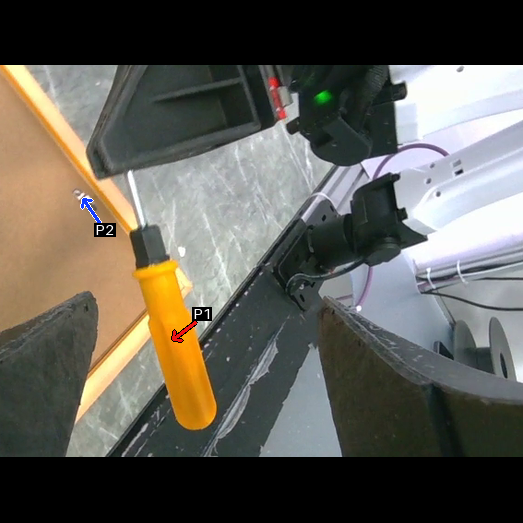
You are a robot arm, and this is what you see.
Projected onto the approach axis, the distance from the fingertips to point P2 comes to 159 millimeters.
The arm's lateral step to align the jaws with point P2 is 110 millimeters to the left.
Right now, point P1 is 25 millimeters from the gripper tips.
